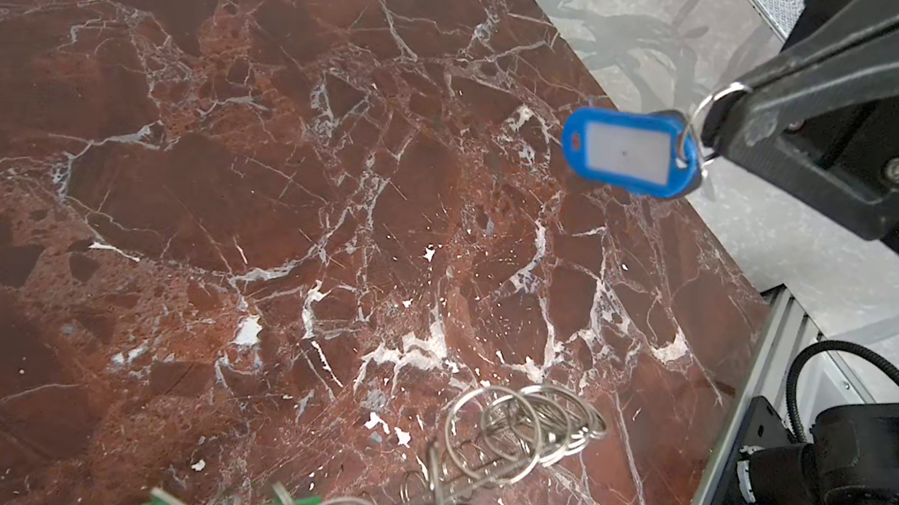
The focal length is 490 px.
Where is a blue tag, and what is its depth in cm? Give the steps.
Location: (628, 150)
Edge pixels: (561, 149), (700, 156)
Apparent span = sqrt((700 - 561)^2 + (156 - 149)^2) = 139 px
True span: about 4.0 cm
Distance = focal length * true span / apparent span = 490 * 4.0 / 139 = 14.1 cm
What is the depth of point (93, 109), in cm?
33.1
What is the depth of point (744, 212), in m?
0.683
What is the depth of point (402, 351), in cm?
36.9
